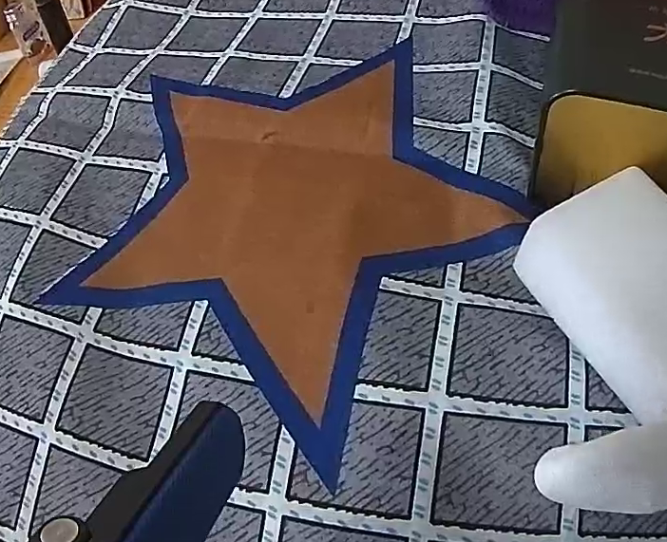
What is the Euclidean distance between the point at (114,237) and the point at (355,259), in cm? 9.9 centimetres or so.
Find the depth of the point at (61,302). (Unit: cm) Approximately 21.0 centimetres.
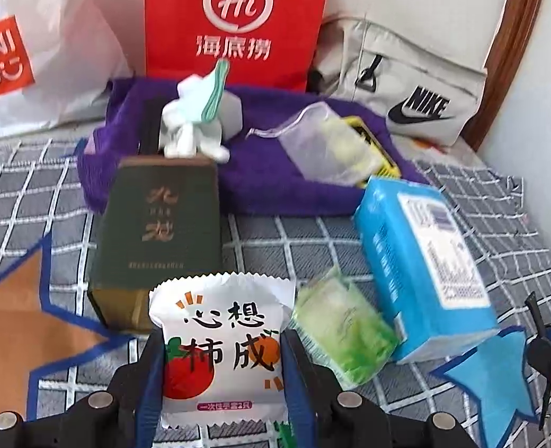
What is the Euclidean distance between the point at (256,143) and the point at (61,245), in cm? 24.0 centimetres or so.
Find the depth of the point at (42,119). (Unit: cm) Approximately 30.7 centimetres.
